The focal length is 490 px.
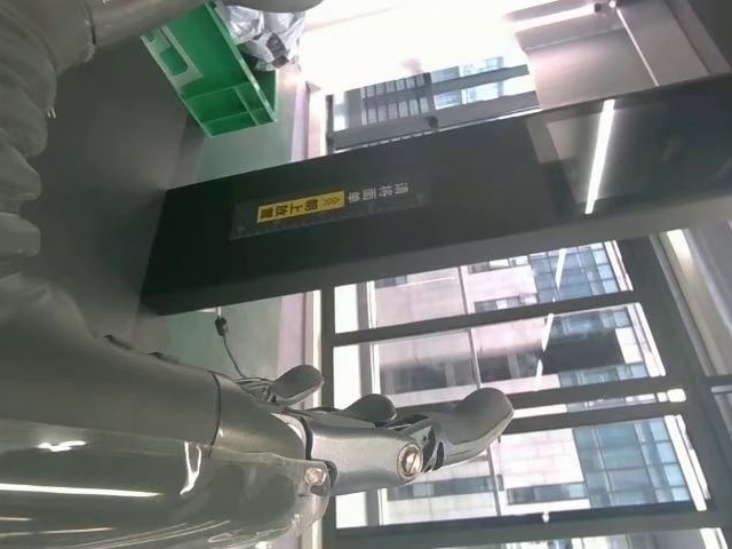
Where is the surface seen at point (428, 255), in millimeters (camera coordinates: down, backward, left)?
(-18, -465, -59)

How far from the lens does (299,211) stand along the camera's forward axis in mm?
522

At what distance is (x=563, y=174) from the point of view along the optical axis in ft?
1.508

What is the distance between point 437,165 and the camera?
50.7cm

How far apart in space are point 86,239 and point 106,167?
88 millimetres

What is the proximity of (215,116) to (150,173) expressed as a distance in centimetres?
20.4

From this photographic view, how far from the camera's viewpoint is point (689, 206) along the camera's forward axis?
16.31 inches

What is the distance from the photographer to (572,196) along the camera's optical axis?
1.460 feet

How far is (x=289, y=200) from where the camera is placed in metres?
0.533

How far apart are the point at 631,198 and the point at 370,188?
0.811 ft

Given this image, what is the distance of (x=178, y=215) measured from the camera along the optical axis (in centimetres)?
56.4

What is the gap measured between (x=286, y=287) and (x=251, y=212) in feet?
0.340

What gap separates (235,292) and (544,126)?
0.355 m

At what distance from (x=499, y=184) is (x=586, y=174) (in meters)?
0.079

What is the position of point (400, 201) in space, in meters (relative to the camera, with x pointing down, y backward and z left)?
(-0.073, -0.495, -0.035)

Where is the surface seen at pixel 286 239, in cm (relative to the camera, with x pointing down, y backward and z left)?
(-3.6, -50.6, 8.1)

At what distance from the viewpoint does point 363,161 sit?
539mm

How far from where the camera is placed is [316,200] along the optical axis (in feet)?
1.719
